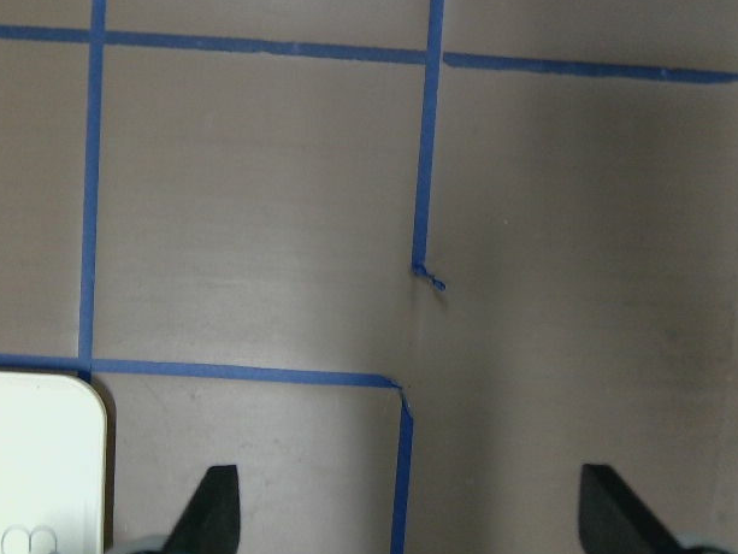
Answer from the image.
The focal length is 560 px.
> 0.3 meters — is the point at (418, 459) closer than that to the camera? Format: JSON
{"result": false}
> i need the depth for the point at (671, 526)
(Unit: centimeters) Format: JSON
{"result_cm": 44.6}
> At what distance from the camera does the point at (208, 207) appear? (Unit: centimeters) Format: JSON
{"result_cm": 41.9}
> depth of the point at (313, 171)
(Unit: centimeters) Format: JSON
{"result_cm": 41.6}
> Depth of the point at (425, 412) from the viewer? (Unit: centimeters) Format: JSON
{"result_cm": 43.6}
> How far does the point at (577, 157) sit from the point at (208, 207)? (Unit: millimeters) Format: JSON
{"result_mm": 278}
